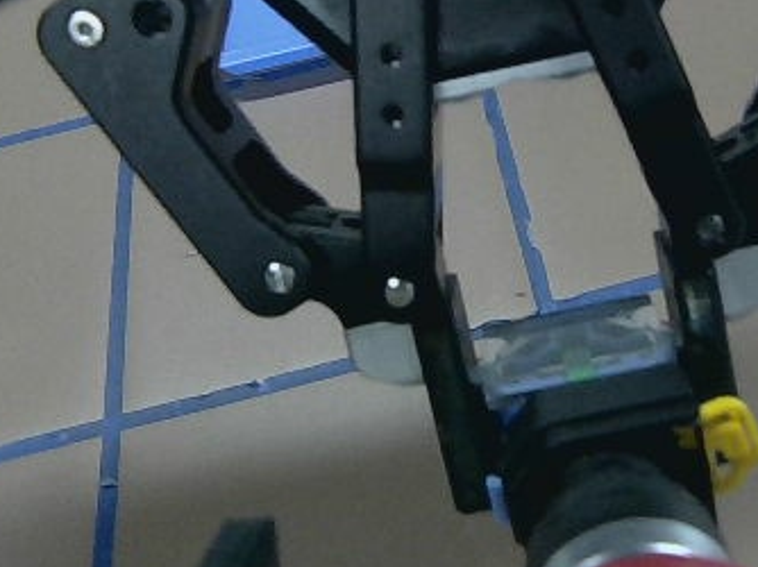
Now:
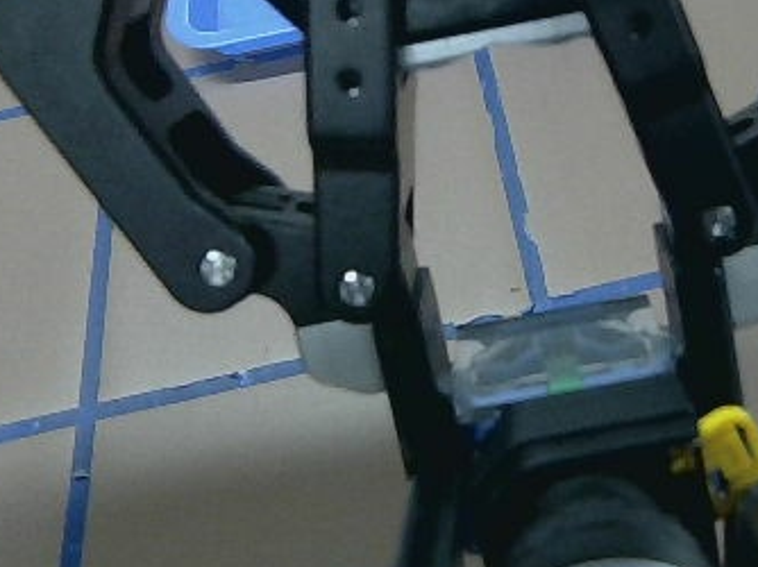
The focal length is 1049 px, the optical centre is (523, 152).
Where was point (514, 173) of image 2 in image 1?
[516, 183]
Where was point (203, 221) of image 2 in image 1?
[266, 237]
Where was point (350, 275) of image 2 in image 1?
[393, 281]
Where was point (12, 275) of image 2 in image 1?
[34, 293]
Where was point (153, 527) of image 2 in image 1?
[180, 531]
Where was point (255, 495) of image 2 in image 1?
[278, 498]
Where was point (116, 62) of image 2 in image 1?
[190, 101]
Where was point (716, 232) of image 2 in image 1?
[707, 238]
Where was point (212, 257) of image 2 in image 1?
[273, 268]
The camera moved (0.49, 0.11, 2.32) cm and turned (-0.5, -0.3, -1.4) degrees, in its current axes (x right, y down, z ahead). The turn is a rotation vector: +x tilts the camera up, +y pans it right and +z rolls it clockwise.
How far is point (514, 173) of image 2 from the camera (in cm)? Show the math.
Match in image 1: (516, 183)
Lens distortion: small
With the camera's turn undone = (516, 183) rotated by (0.5, 0.3, 1.4) degrees = (521, 174)
Disparity in x = 521 − 514 = 7 px, too small to triangulate
Estimated depth ≈ 59.9 cm
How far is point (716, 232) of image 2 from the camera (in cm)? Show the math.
Match in image 1: (707, 238)
Lens distortion: small
With the camera's turn undone = (707, 238) rotated by (0.5, 0.3, 1.4) degrees = (710, 233)
Disparity in x = 710 − 716 = -6 px, too small to triangulate
Estimated depth ≈ 14.3 cm
